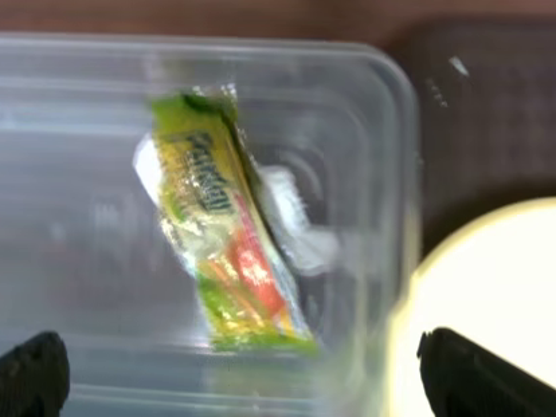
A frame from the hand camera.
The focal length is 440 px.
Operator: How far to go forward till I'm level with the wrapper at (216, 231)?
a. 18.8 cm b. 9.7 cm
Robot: b
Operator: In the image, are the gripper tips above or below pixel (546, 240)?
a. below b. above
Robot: a
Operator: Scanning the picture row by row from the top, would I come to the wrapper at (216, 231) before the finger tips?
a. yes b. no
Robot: a
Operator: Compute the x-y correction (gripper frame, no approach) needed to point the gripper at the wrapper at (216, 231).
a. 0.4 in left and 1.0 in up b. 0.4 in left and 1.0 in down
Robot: b
